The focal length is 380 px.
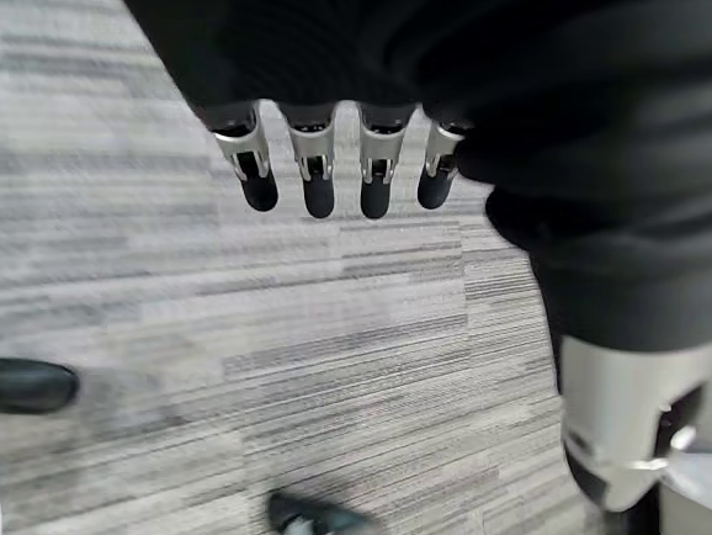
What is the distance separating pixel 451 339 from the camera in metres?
0.789

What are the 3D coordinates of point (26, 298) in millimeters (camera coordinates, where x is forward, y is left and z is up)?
(525, 434, -43)

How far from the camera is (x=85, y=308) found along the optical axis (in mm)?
549

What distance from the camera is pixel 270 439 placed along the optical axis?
637 mm

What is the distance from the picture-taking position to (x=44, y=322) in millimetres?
531

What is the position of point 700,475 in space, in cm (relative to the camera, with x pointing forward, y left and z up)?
(73.2, -71.0, -42.8)

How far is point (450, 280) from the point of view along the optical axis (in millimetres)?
793

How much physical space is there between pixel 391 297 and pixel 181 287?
14.20 inches

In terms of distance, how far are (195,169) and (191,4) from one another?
0.595 meters

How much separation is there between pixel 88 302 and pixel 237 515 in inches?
15.90

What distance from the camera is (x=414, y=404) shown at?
0.752 m

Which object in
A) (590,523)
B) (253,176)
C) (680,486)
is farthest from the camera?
(590,523)

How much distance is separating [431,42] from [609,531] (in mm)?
1368

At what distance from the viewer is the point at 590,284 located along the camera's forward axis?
63mm

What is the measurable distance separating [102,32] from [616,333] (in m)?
0.731

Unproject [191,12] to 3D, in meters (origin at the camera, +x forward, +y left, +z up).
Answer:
(0.067, 0.026, 0.041)

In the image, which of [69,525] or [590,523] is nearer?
[69,525]

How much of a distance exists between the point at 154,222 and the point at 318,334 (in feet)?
1.005

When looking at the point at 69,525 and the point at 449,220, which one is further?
the point at 449,220

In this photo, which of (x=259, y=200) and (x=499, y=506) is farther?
(x=499, y=506)

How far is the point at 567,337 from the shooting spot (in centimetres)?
7.5

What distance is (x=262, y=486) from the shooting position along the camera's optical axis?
24.78 inches

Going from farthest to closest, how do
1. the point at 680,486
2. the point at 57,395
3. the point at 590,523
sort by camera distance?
the point at 590,523
the point at 680,486
the point at 57,395
